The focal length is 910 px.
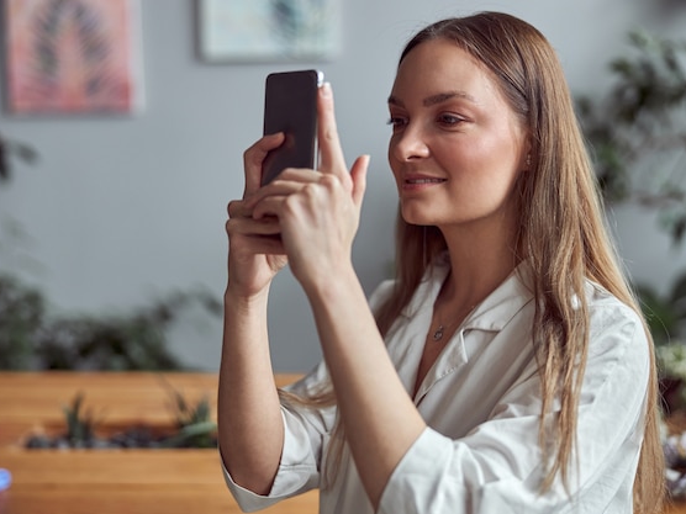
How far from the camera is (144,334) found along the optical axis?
4341mm

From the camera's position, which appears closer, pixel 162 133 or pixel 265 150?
pixel 265 150

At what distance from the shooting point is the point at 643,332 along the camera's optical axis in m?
1.16

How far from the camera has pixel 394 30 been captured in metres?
4.31

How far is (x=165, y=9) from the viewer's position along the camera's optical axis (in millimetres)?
4348

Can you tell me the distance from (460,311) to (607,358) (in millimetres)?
339

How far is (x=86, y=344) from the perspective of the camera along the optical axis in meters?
4.37

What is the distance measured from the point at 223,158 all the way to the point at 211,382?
174cm

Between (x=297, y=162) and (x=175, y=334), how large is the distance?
11.7ft

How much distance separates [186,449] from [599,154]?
7.55 feet

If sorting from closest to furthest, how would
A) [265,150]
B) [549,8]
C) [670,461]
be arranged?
[265,150], [670,461], [549,8]

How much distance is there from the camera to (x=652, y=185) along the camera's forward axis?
4.11 meters

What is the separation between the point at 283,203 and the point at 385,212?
3.26 metres

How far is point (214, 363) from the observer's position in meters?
4.54

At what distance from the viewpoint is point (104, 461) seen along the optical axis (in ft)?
7.05

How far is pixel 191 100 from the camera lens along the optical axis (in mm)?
4379

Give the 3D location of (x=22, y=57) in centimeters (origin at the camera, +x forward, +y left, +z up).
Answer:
(442, 154, 96)

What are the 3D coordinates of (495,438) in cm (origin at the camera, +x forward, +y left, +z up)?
(106, -18, -21)

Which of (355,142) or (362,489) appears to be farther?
(355,142)

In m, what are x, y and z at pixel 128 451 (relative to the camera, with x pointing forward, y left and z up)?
(2.22, 0.52, -0.47)

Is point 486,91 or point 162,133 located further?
point 162,133

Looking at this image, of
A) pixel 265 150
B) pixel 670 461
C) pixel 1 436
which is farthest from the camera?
pixel 1 436

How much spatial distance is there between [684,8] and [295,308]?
2240 mm
